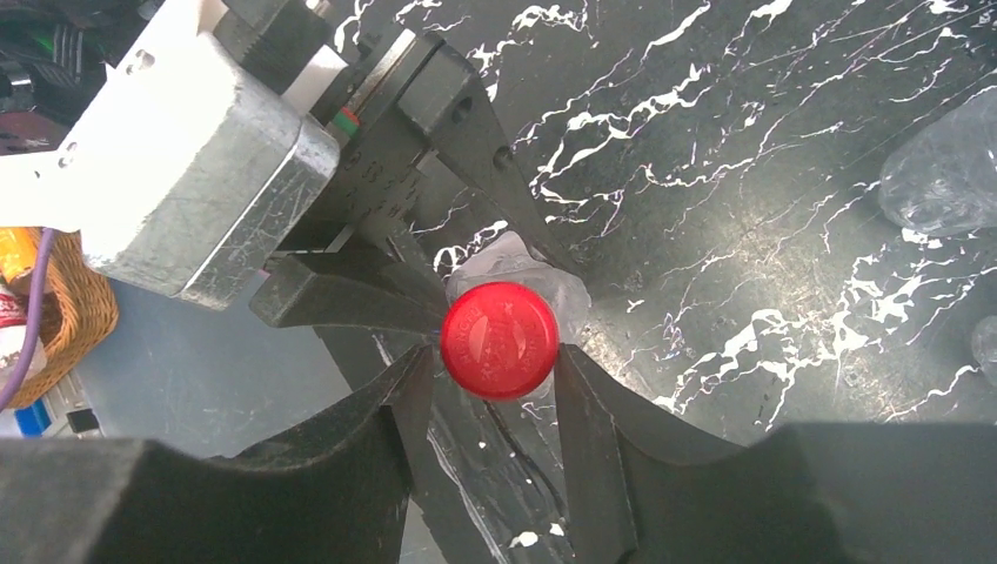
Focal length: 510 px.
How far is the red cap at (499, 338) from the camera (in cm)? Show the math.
Actual size ≈ 3.1 cm
Edges: (499, 282), (499, 400)
Size in pixels = 400 - 282 = 118 px
Distance = focal length * actual size / size in pixels = 510 * 3.1 / 118 = 13.4 cm
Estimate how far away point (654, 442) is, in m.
0.07
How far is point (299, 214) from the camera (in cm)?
9.5
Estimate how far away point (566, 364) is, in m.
0.12
